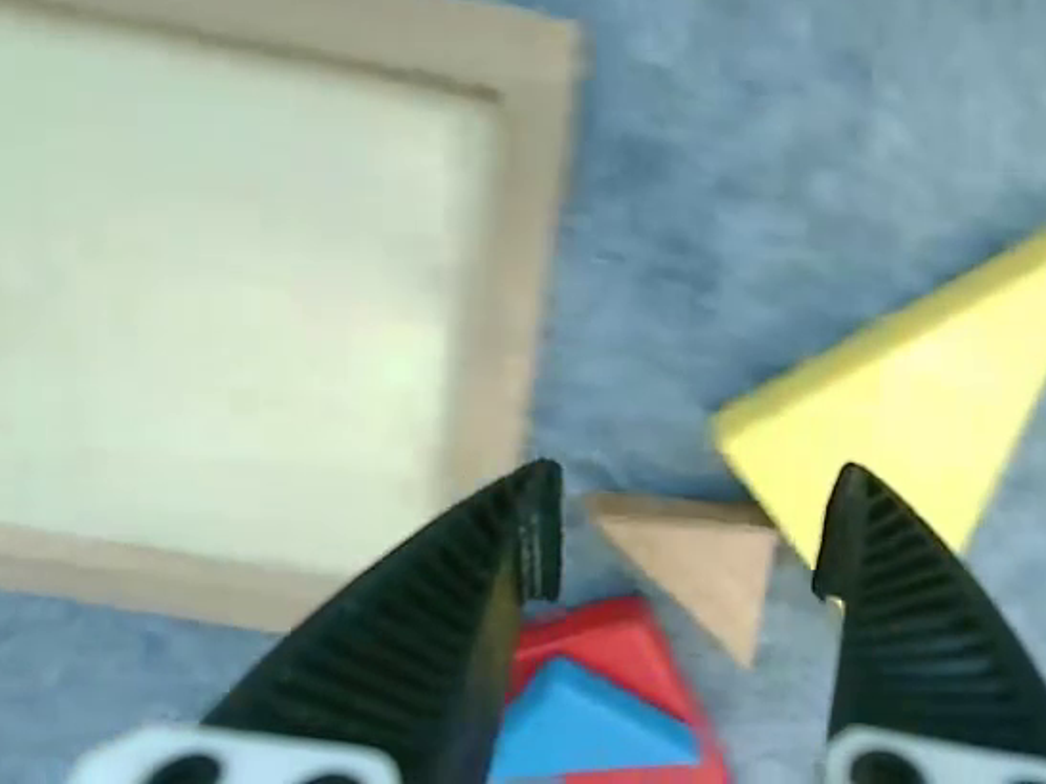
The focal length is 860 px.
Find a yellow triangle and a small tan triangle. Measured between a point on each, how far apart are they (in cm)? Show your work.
Yellow triangle: at (922, 394), depth ≈ 14.0 cm
Small tan triangle: at (697, 565), depth ≈ 15.7 cm
Difference in the image plane ≈ 4.8 cm
Depth difference = 15.7 - 14.0 = 1.7 cm
Straight-line distance = √(difference in the image plane² + depth difference²) = √(4.8² + 1.7²) = 5.1 cm
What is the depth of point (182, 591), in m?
0.161
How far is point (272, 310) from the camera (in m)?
0.141
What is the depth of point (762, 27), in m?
0.121
